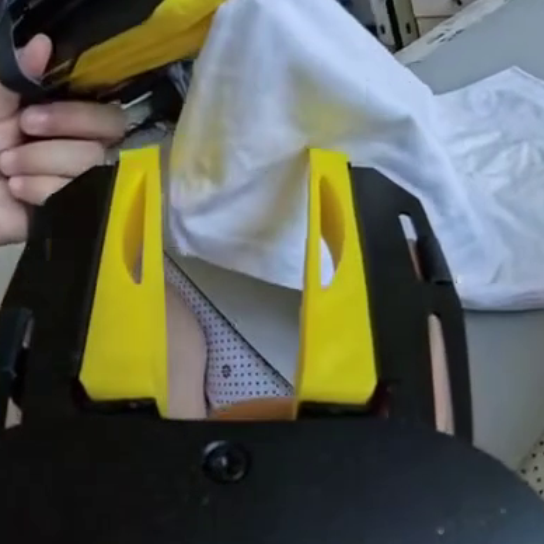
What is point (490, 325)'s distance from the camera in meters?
0.390

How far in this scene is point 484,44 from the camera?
33.34 inches

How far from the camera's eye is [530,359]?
0.346 meters

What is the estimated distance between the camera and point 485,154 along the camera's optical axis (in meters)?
0.513

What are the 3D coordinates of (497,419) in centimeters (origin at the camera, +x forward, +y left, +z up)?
(32.3, -19.7, -14.0)

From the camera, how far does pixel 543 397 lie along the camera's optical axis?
1.033 feet

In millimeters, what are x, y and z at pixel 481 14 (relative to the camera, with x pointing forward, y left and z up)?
(1086, -765, 833)

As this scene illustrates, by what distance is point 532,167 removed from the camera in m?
0.460

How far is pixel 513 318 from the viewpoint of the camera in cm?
38.2

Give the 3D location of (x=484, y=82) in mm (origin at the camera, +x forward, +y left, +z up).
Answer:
(668, -433, 347)

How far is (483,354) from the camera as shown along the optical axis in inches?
14.74

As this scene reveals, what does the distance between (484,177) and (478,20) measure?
95.5 cm

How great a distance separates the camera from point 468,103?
0.630 meters
